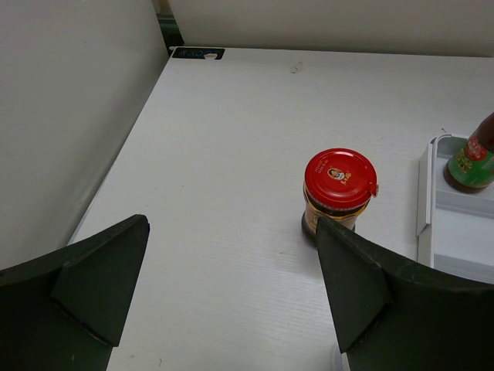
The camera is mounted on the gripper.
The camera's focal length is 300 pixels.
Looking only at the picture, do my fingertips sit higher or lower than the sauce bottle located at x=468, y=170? The fingertips are lower in the picture.
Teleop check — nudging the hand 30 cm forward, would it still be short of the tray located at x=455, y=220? No.
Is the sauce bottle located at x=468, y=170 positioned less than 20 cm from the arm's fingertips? No.
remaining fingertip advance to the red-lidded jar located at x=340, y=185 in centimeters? It's 9.8 cm.
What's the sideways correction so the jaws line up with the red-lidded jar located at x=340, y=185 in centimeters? About 9.7 cm right.
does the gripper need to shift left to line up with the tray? No.
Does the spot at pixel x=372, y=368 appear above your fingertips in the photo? No.
